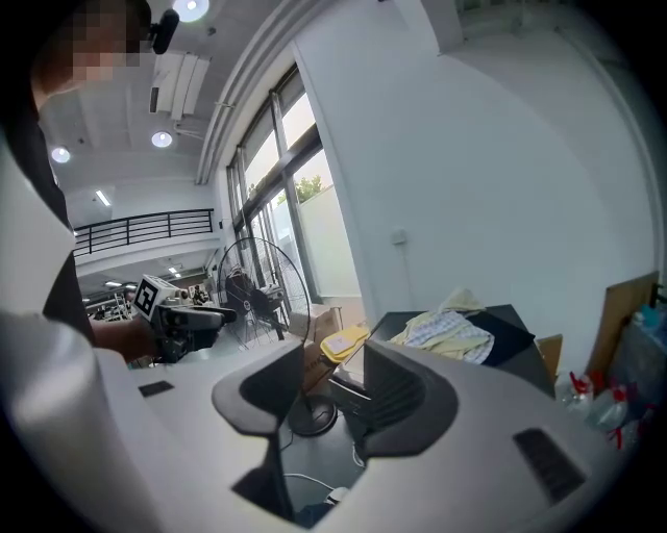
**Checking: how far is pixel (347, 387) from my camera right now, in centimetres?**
38.6 centimetres

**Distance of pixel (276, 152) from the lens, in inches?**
83.9 inches

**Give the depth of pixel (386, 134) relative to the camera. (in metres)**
0.836 metres

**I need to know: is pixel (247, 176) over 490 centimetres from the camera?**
no

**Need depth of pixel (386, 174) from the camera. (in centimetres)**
91.3 centimetres

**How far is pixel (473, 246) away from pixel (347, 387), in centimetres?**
88.7 centimetres

